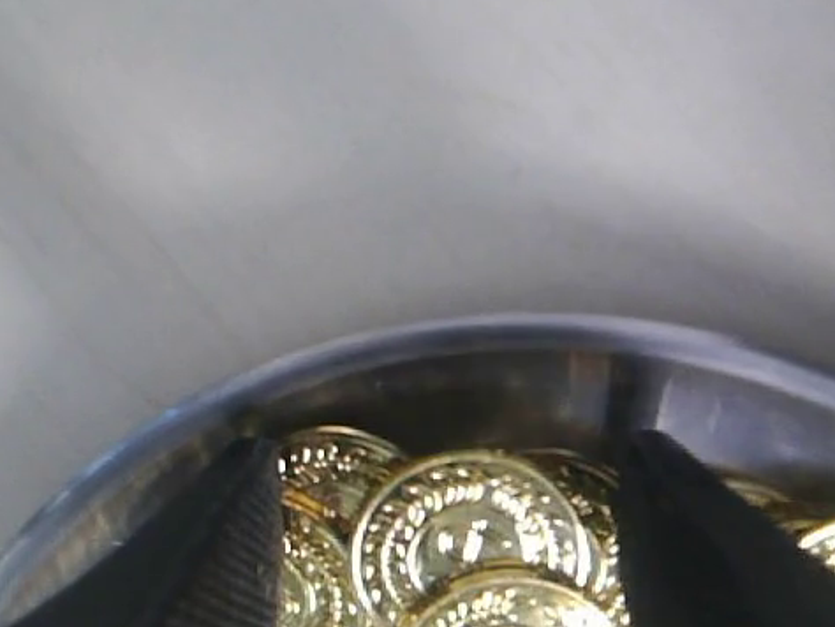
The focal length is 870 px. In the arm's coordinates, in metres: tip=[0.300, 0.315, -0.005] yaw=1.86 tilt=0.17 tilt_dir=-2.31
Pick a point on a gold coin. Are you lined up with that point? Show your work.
Gold coin: at (462, 529)
Going straight down, the gripper lands at: (452, 502)
Error right in the picture ≈ 0.002 m
Error up in the picture ≈ -0.004 m
Picture right, in the arm's axes = (cos(yaw), sin(yaw)) = (cos(1.86), sin(1.86)) = (-0.285, 0.958)
Picture up, in the arm's axes = (-sin(yaw), cos(yaw)) = (-0.958, -0.285)
Move = error right × picture right + error up × picture up = 0.002 × (-0.285, 0.958) + (-0.004) × (-0.958, -0.285) = (0.003, 0.003) m
Target = tip + move = (0.300, 0.315) + (0.003, 0.003) = (0.303, 0.318) m
Distance to move = √(0.003² + 0.003²) = 0.004 m
Lined up (within 0.02 m)? 0.004 < 0.02, so yes
